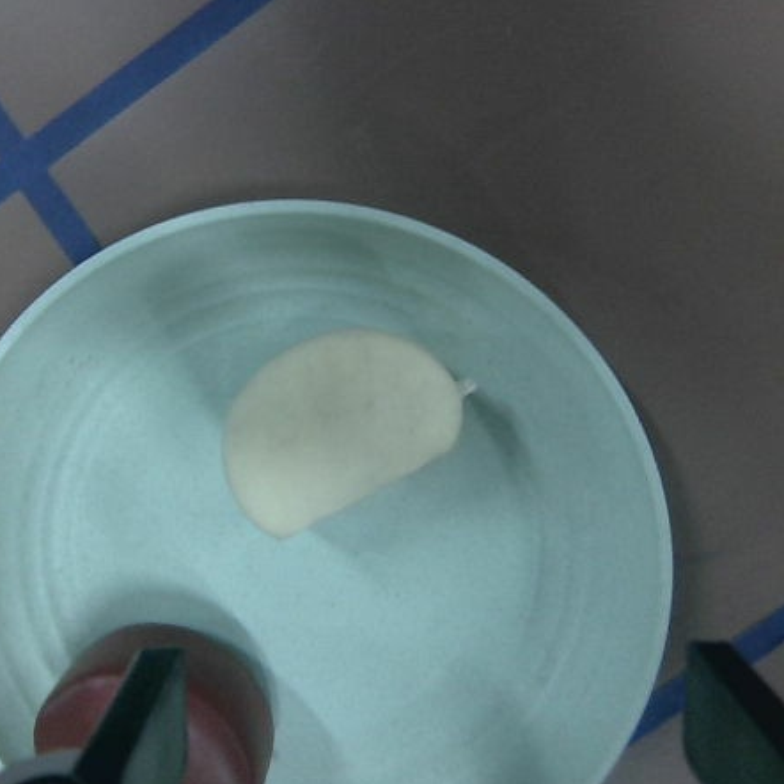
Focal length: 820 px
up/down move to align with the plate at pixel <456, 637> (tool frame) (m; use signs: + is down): 0.030
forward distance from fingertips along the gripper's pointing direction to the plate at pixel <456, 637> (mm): 80
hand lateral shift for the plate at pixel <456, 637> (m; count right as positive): 0.015
